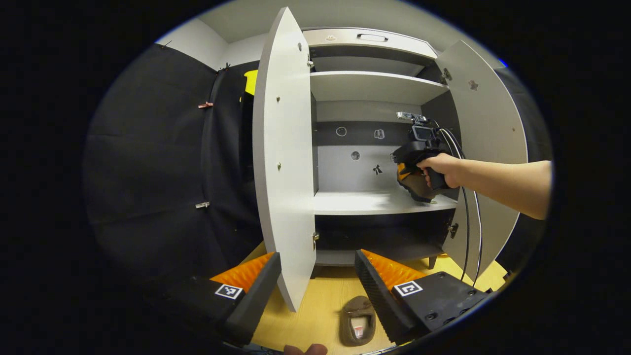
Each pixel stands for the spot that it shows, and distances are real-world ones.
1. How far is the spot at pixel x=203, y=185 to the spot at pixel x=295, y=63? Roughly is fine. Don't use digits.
eight hundred ninety-eight millimetres
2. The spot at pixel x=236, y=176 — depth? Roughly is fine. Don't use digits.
eight hundred eighty-two millimetres
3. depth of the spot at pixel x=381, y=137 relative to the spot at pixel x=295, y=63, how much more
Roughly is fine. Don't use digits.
three hundred eighty-two millimetres
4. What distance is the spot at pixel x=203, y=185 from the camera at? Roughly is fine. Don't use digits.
seven hundred eighty-five millimetres
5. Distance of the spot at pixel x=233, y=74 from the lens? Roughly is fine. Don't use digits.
seven hundred ninety millimetres
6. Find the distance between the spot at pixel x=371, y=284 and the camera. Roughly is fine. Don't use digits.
eighty-six millimetres
